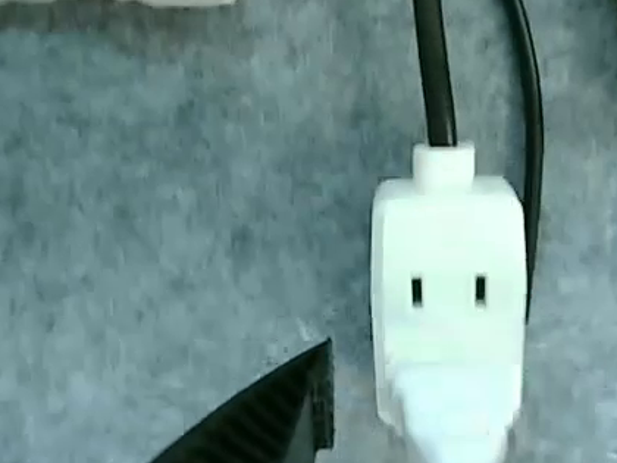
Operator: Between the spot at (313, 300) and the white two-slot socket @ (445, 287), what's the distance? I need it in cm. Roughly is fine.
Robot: 4
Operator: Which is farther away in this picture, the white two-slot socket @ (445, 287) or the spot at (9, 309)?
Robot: spot at (9, 309)
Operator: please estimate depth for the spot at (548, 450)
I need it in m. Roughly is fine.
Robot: 0.15
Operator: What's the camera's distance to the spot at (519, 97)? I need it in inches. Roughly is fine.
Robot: 6
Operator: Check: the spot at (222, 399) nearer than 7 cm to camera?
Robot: no
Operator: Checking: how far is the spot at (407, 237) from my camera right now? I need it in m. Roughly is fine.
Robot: 0.12
